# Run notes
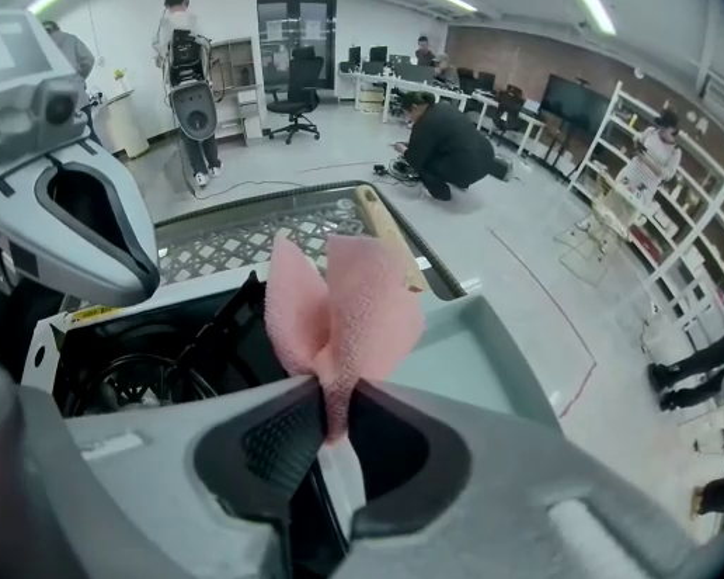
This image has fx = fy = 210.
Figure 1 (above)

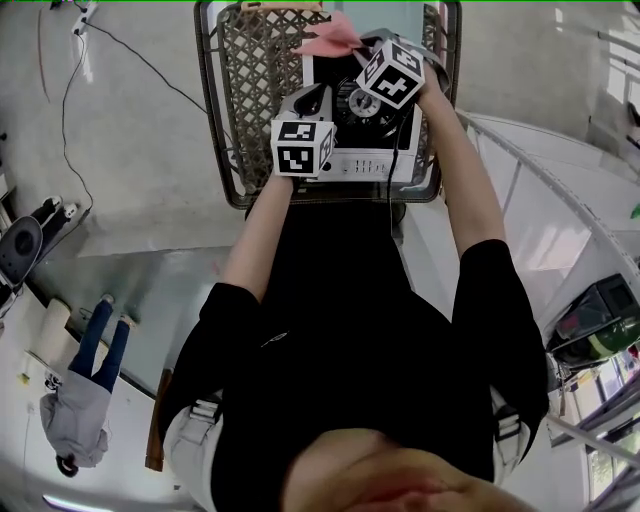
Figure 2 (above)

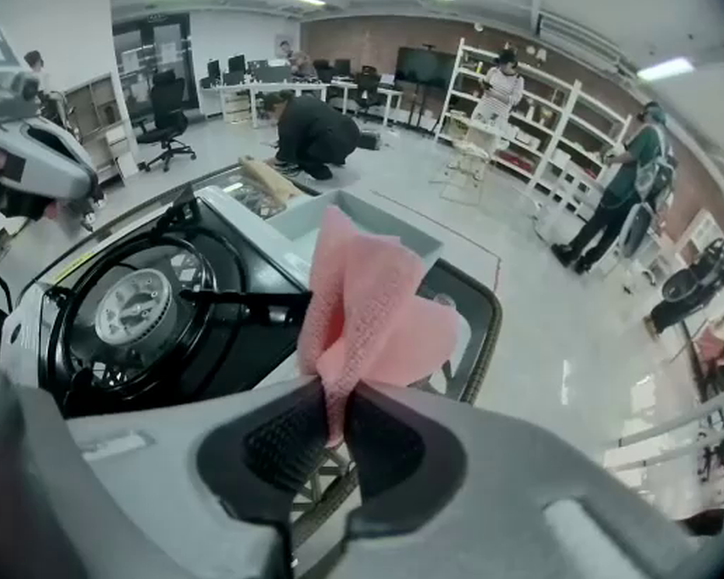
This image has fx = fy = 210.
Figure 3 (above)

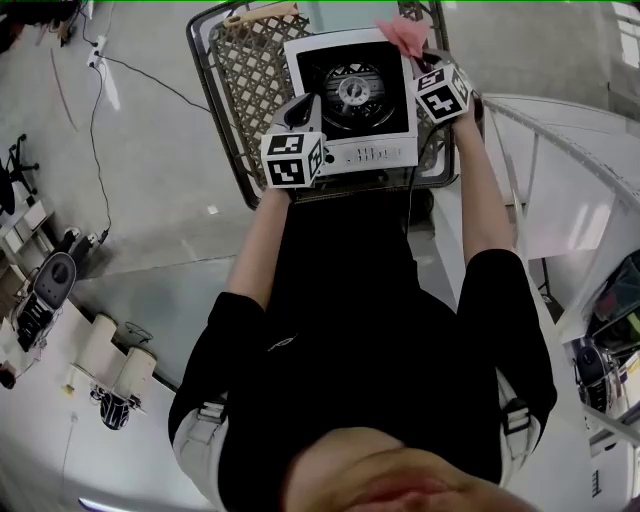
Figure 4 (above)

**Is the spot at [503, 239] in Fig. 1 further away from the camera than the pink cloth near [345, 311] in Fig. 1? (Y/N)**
Y

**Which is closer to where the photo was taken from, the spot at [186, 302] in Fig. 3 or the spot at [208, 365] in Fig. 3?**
The spot at [208, 365] in Fig. 3

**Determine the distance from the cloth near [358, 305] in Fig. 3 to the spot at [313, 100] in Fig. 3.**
1.83 metres

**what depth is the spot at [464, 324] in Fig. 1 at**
0.24 metres

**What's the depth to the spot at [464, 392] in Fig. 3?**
0.20 metres

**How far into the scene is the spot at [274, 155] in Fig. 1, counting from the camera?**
1.88 metres

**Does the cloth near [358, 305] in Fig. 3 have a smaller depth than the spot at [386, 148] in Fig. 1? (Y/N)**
Y

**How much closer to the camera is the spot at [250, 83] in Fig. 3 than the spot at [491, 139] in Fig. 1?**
1.11 metres

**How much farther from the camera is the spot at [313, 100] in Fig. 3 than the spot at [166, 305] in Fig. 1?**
1.08 metres

